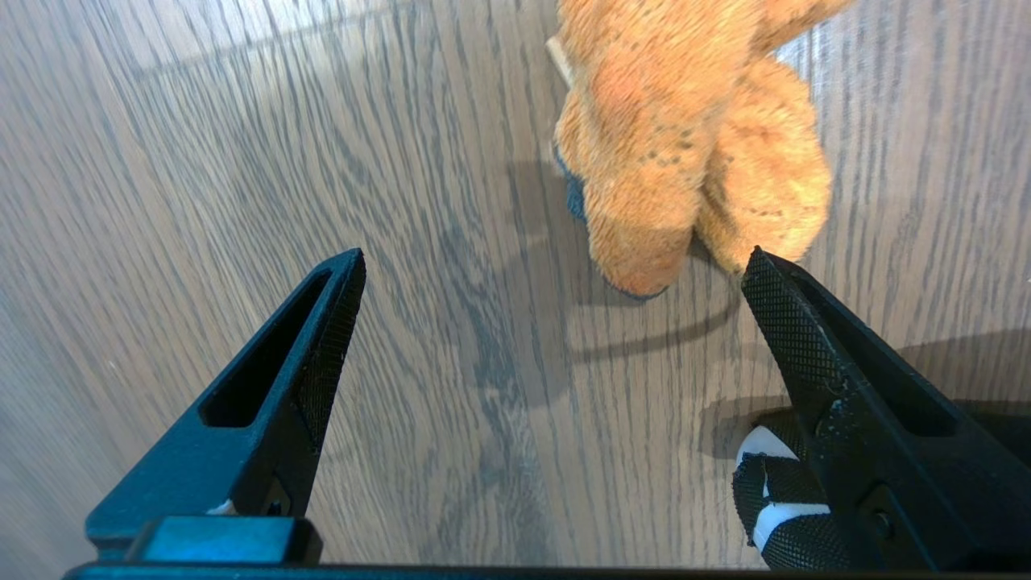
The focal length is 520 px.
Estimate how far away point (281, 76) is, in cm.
20.1
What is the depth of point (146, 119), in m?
0.214
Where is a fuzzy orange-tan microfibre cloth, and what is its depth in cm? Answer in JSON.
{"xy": [689, 151], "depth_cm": 13.2}
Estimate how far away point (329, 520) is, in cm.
29.8
